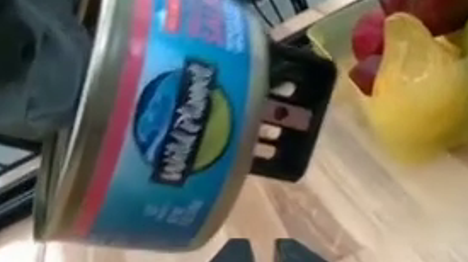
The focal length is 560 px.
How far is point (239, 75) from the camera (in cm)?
13.5
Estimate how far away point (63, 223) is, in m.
0.14
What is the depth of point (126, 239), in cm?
14.4
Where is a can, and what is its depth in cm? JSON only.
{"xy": [147, 164], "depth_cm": 13.0}
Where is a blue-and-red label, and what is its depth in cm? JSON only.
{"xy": [172, 136], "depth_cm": 13.0}
